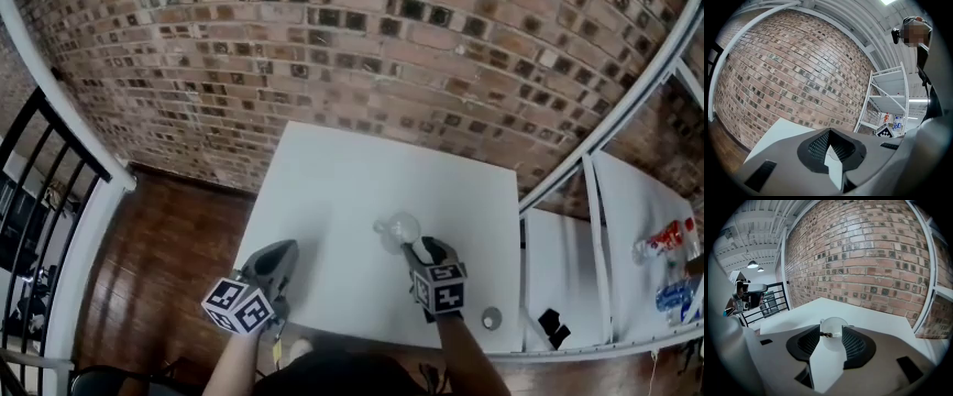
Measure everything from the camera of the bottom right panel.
[request] Verify: the surface at (795, 291) has smaller depth from the camera than the surface at (822, 289).
[reply] No
[request] Verify: the surface at (804, 259) has smaller depth from the camera than the surface at (866, 247).
[reply] No
[request] Verify: the surface at (795, 321) has smaller depth from the camera than the surface at (799, 262).
[reply] Yes
[request] Checking: how far is the surface at (865, 323) from my camera right now, in cm? Use a full sentence.
[reply] The camera sees the surface at (865, 323) at a depth of 26.7 cm.
